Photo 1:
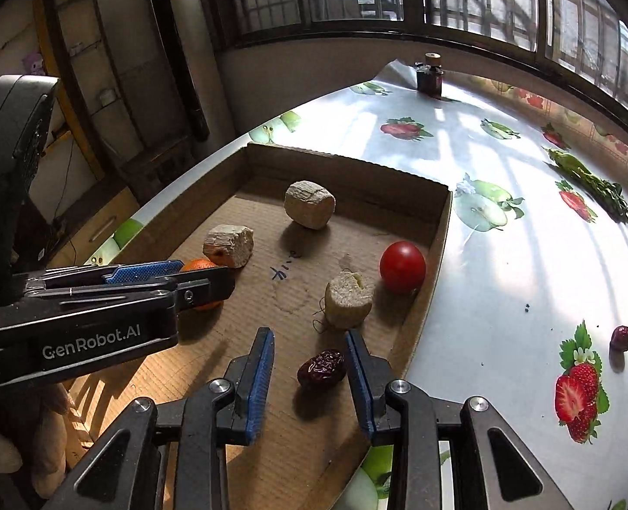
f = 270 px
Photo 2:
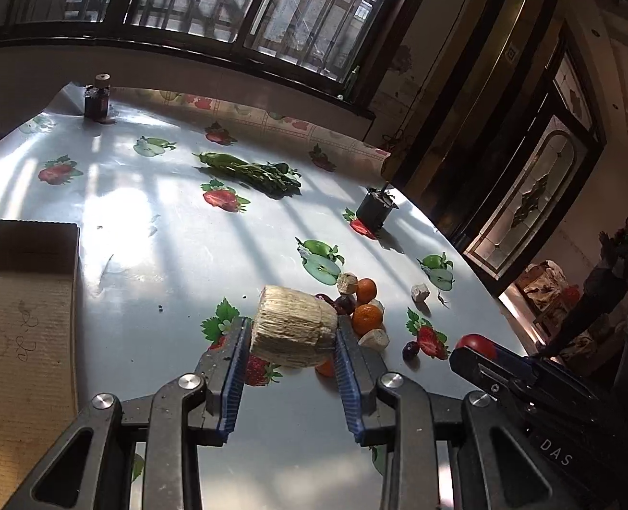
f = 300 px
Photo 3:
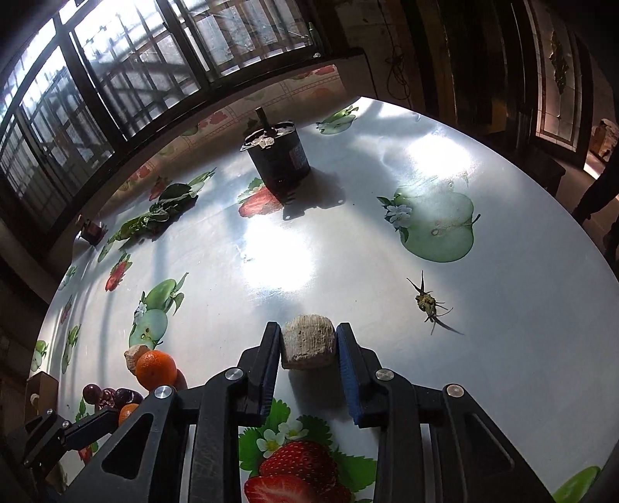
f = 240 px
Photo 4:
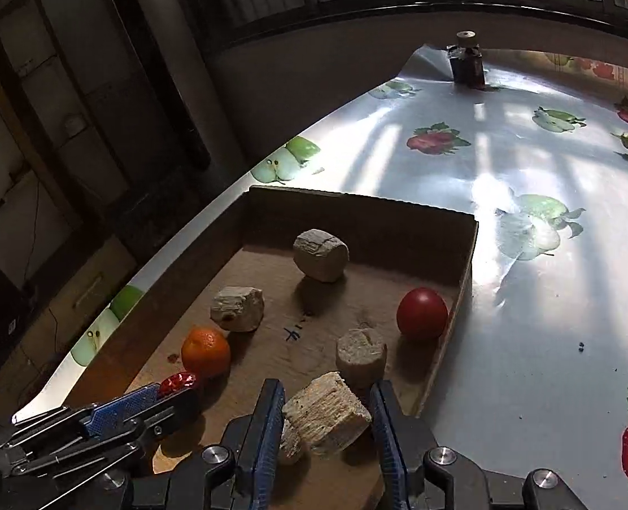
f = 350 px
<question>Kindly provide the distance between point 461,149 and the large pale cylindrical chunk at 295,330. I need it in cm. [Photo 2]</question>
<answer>~153.4 centimeters</answer>
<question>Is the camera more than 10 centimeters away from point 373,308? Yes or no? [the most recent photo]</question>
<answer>yes</answer>
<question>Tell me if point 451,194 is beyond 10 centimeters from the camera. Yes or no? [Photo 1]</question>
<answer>yes</answer>
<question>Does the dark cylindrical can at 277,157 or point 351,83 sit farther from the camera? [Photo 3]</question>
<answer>point 351,83</answer>
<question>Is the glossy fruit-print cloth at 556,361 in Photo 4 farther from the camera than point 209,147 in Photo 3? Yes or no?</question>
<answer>no</answer>
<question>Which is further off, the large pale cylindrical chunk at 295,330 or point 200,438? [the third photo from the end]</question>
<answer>the large pale cylindrical chunk at 295,330</answer>
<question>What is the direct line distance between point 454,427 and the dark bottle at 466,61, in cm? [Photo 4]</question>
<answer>~55.3 centimeters</answer>
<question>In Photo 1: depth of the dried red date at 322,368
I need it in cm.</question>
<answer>~12.1 centimeters</answer>
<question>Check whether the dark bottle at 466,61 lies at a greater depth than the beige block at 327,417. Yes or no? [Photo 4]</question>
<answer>yes</answer>
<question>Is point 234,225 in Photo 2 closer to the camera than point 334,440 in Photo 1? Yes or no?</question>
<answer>no</answer>
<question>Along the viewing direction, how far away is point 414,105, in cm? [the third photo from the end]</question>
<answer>~141.6 centimeters</answer>
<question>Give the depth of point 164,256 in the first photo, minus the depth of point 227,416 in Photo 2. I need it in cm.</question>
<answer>14.1 centimeters</answer>
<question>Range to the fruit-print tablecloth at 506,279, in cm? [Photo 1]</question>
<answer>~16.1 centimeters</answer>
